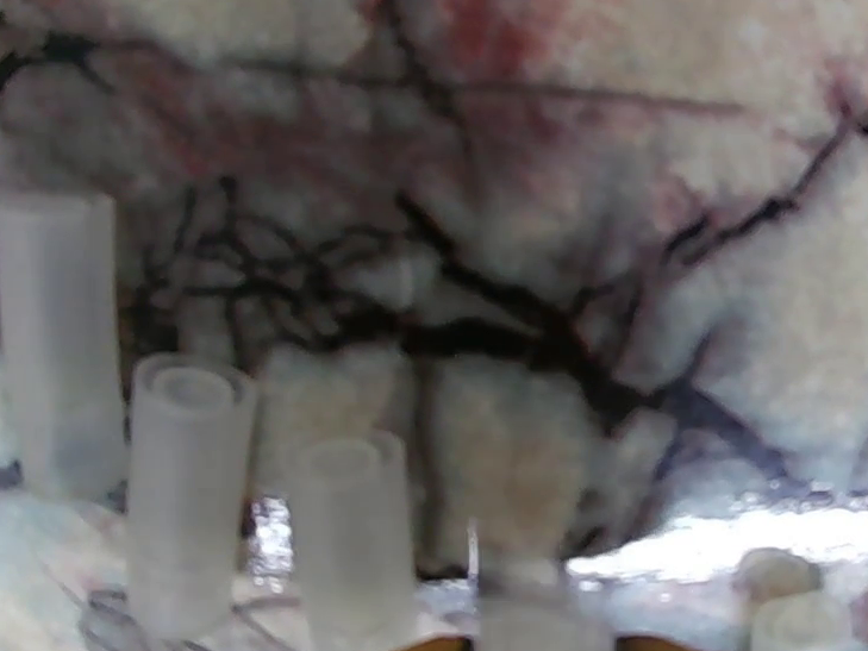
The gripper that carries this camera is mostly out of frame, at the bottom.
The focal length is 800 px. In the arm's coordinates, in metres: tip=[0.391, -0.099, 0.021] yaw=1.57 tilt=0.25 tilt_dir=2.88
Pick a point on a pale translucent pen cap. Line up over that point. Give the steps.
Pale translucent pen cap: at (52, 241)
Going straight down, the gripper lands at: (498, 583)
Error right in the image: about -0.051 m
Error up in the image: about 0.051 m
Image right, in the arm's axes = (cos(yaw), sin(yaw)) = (cos(1.57), sin(1.57)) = (0.001, 1.000)
Image up, in the arm's axes = (-sin(yaw), cos(yaw)) = (-1.000, 0.001)
Move = error right * image right + error up * image up = -0.051 * (0.001, 1.000) + 0.051 * (-1.000, 0.001) = (-0.051, -0.051) m
Goal = tip + move = (0.391, -0.099) + (-0.051, -0.051) = (0.340, -0.150) m
Distance to move = sqrt((-0.051)^2 + (-0.051)^2) = 0.072 m
Lined up already (within 0.02 m)? 0.072 >= 0.02, so no
